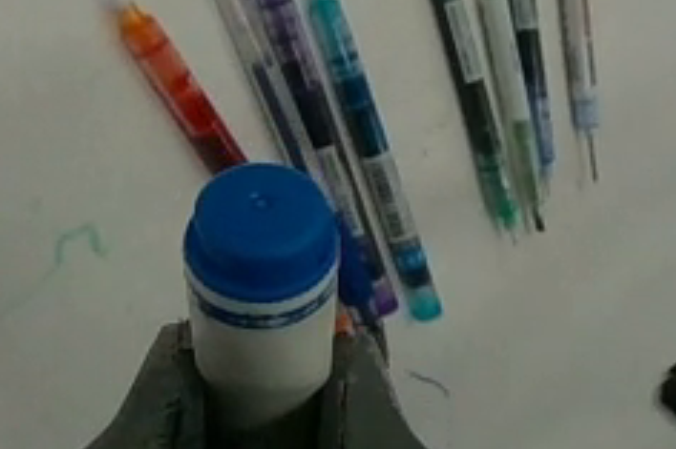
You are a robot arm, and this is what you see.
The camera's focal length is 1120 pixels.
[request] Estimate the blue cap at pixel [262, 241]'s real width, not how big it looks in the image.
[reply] 1.4 centimeters
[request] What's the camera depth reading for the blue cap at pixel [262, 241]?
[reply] 10.3 centimeters
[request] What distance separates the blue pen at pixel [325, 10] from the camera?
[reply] 34.1 centimeters
